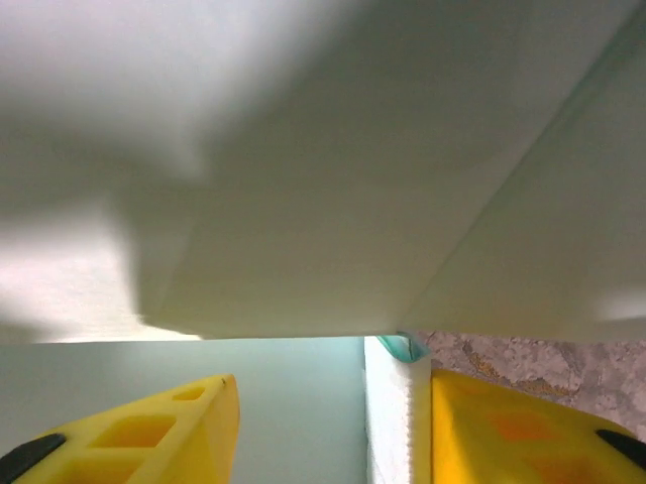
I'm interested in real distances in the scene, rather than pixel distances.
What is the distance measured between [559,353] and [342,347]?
70mm

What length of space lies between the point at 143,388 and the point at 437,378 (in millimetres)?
99

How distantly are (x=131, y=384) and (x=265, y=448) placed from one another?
0.051 metres

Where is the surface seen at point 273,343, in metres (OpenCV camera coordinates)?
(-0.018, 0.035, 0.137)

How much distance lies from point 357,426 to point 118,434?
81 millimetres

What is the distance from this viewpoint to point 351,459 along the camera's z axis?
0.131m

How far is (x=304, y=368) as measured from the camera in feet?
0.445

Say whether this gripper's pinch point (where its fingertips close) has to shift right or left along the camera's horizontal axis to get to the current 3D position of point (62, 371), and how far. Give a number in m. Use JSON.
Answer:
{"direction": "left", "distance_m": 0.089}

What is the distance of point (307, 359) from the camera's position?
5.34 inches

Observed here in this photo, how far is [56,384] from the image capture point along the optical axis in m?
0.130

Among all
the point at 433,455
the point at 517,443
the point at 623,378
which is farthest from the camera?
the point at 623,378

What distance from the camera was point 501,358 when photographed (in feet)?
0.409

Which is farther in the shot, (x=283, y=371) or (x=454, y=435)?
(x=283, y=371)

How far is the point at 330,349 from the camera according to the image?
0.134 m

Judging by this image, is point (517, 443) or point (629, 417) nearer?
point (517, 443)

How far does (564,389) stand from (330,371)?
0.076 meters

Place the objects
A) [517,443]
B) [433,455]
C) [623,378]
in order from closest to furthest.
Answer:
[517,443]
[433,455]
[623,378]

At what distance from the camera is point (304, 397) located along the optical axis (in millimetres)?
136

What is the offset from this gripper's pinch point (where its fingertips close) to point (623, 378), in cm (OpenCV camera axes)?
(9.5, 0.8, 3.2)

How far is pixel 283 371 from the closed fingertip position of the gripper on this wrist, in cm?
4.7

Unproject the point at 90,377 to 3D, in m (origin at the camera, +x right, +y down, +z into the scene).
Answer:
(-0.079, 0.046, 0.132)

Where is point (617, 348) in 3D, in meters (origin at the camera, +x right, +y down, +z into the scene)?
(0.094, 0.034, 0.125)

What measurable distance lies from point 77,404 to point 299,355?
0.253 feet

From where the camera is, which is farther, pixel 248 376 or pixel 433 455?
pixel 248 376

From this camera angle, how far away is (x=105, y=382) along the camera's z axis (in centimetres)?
13.2

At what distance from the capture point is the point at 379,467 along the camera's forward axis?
4.54 inches

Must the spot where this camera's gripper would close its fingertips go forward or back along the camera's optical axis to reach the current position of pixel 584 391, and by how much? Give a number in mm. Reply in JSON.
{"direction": "forward", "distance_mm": 32}
